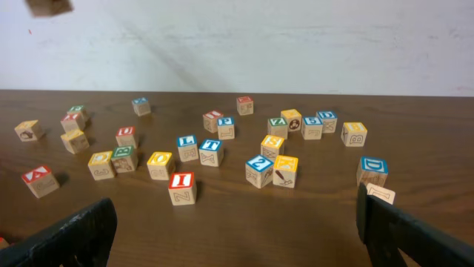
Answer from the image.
> With the gripper at the image centre, which of its sides is less likely to bump the J-marked block at (x=161, y=166), right or left? Return JSON.
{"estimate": "right"}
> If this picture were projected onto a translucent screen, which side would the J-marked block at (x=161, y=166) be on for someone watching from behind it: left or right? Return JSON.
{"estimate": "right"}
> If the gripper moved a little to the right in this view, would it get closer to the wooden cube at (x=41, y=182)? Return JSON.
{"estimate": "no"}
